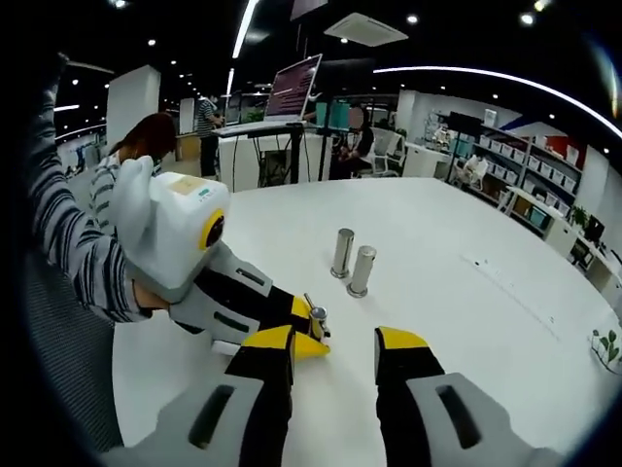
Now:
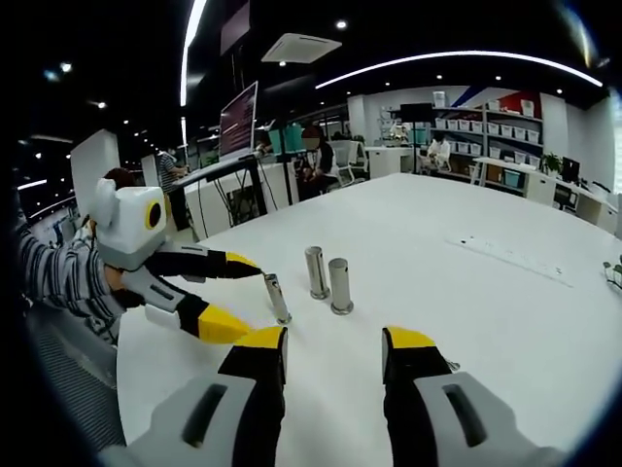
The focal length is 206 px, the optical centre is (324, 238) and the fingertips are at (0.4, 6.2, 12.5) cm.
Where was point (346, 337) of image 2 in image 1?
[356, 319]
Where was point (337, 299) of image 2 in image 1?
[355, 282]
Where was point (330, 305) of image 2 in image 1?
[347, 285]
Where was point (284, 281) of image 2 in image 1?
[307, 252]
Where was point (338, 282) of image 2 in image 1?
[362, 268]
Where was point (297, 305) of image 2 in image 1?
[315, 278]
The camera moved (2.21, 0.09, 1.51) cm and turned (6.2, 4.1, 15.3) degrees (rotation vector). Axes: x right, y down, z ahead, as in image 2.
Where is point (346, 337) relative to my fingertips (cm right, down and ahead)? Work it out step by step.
In image 1: (356, 319)
Lens distortion: too large to triangulate
Depth by eye ≈ 19.1 cm
Right of the camera ≈ 2.3 cm
Down from the camera ≈ 10.0 cm
Offset = (right, down, depth) - fingertips = (2.3, 10.0, 19.1) - (0.4, 6.2, 12.5) = (1.9, 3.8, 6.6) cm
Between the fingers? no
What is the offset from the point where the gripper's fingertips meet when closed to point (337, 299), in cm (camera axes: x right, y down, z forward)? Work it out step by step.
In image 1: (355, 282)
Lens distortion: too large to triangulate
Depth by eye ≈ 21.7 cm
Right of the camera ≈ 1.4 cm
Down from the camera ≈ 6.7 cm
Offset = (right, down, depth) - fingertips = (1.4, 6.7, 21.7) - (0.4, 6.2, 12.5) = (1.0, 0.5, 9.2) cm
Between the fingers? no
